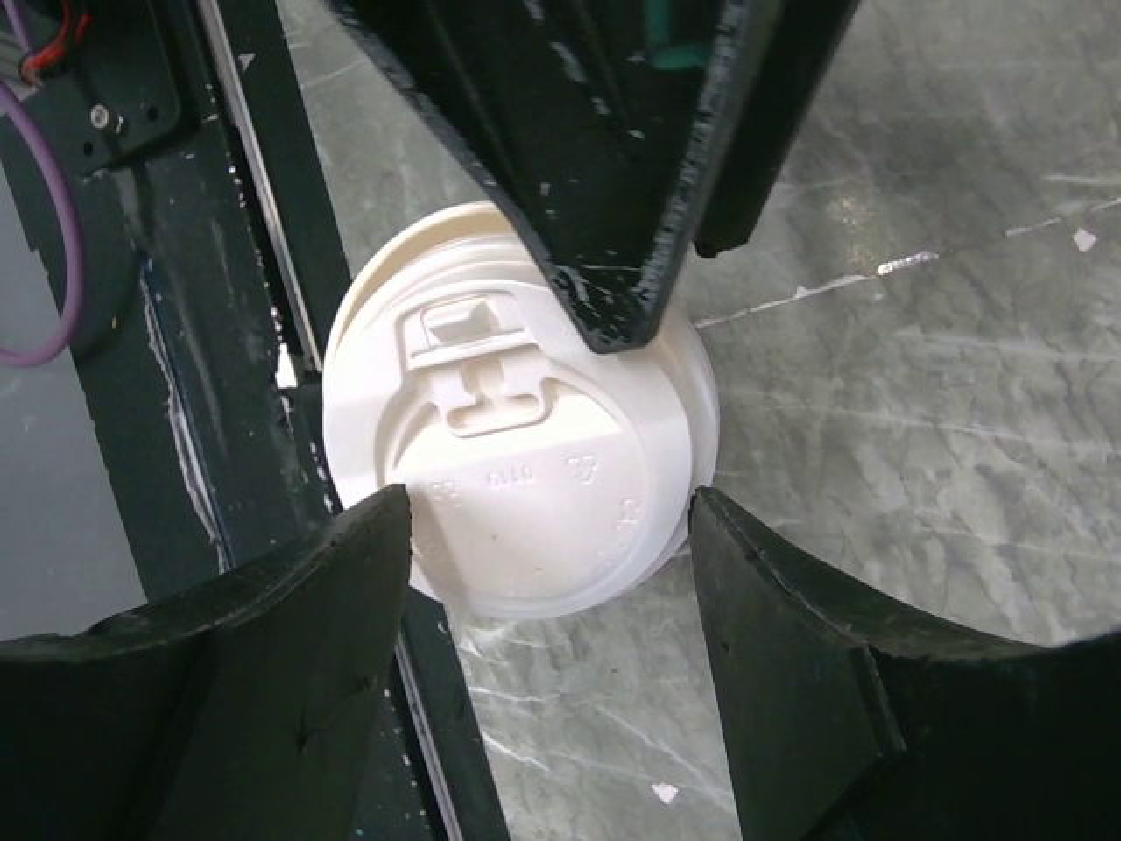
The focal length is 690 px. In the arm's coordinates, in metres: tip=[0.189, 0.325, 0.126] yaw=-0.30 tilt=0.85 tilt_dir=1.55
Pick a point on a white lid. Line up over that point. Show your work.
White lid: at (550, 459)
Going straight down, the gripper lands at: (549, 501)
Offset right in the image ≈ 0.001 m
Offset up in the image ≈ 0.009 m
Image right, in the arm's axes = (cos(yaw), sin(yaw)) = (cos(-0.30), sin(-0.30)) = (0.955, -0.296)
Image up, in the arm's axes = (-sin(yaw), cos(yaw)) = (0.296, 0.955)
Move = offset right * image right + offset up * image up = 0.001 * (0.955, -0.296) + 0.009 * (0.296, 0.955) = (0.004, 0.008) m
Target = tip + move = (0.189, 0.325) + (0.004, 0.008) = (0.193, 0.333) m
Distance to move = sqrt(0.004^2 + 0.008^2) = 0.009 m
Lined up already (within 0.02 m)? 0.009 < 0.02, so yes
